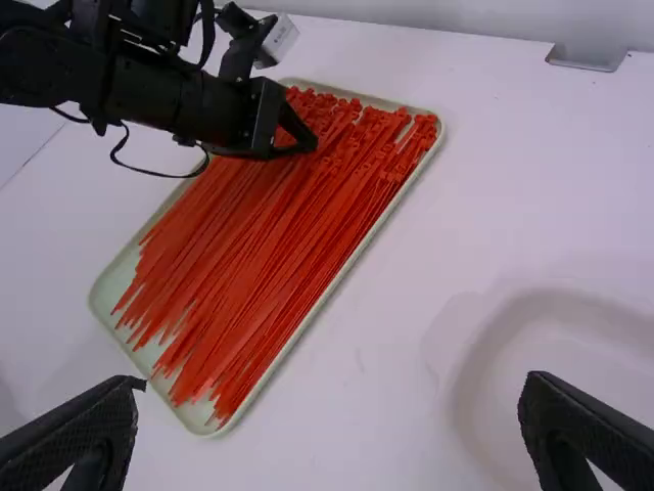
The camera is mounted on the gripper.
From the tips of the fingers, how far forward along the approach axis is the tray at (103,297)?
About 0.316 m
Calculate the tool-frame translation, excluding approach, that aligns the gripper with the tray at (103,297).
Left 0.260 m and down 0.175 m
